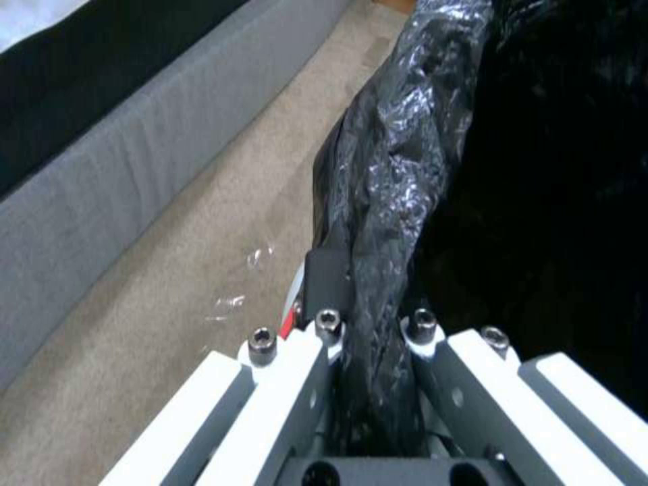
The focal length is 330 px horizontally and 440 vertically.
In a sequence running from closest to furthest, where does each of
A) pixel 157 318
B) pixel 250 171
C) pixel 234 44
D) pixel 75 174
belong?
pixel 75 174
pixel 157 318
pixel 234 44
pixel 250 171

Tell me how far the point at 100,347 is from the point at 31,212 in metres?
0.166

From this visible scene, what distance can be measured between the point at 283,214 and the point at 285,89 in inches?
12.82

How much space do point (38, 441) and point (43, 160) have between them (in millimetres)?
246

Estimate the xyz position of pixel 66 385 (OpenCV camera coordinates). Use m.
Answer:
(-0.331, 0.137, 0.413)

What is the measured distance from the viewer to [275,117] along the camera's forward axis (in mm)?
766

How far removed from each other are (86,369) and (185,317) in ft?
0.427

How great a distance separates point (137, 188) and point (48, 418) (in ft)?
0.802

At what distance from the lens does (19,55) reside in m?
0.278

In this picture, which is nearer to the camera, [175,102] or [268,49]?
[175,102]

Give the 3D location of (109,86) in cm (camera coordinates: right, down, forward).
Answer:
(-26.0, -14.1, 38.9)

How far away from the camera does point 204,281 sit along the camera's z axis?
0.524m

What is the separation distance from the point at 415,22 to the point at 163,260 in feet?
1.674

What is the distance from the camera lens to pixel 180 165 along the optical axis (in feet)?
1.831

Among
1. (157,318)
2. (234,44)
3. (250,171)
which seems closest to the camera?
(157,318)

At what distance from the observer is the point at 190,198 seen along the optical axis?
23.71 inches

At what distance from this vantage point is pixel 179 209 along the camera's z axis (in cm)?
58.5

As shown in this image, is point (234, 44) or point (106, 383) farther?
point (234, 44)

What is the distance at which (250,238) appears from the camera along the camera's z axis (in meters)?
0.581

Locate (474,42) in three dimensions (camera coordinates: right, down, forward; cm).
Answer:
(5.3, -5.4, 11.7)

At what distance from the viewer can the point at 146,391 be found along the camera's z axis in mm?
429

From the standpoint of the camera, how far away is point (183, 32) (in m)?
0.484

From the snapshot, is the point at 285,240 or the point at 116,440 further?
the point at 285,240
